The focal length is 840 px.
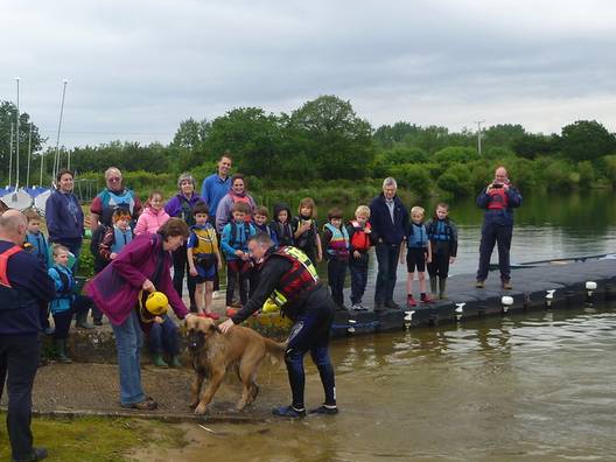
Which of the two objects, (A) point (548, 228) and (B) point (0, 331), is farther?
(A) point (548, 228)

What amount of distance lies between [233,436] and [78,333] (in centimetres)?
365

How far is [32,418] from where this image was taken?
24.7ft

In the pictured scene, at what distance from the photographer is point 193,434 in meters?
7.97

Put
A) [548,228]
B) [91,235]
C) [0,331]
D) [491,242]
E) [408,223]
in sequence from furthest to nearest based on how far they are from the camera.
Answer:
[548,228], [491,242], [408,223], [91,235], [0,331]

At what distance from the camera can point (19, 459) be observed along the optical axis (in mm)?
6508

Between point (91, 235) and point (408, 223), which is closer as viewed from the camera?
point (91, 235)

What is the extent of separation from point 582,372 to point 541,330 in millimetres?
3345

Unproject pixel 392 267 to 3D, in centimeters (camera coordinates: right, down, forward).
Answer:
(142, 64, 1472)

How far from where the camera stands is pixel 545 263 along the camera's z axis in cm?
2287

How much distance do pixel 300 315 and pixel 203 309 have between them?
3.82m

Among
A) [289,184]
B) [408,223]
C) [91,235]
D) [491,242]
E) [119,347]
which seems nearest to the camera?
[119,347]

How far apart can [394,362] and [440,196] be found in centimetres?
6181

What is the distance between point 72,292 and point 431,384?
4.62 metres

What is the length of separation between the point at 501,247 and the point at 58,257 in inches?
386

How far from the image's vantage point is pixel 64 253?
9.78 m

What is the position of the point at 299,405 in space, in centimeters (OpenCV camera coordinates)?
(-10, 184, 887)

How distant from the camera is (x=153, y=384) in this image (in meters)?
9.61

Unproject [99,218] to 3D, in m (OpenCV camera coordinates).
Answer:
(-2.91, -0.17, 11.54)

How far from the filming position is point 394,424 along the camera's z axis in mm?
8861

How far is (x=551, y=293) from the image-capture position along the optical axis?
1733 cm

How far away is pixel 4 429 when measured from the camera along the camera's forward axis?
7316 millimetres
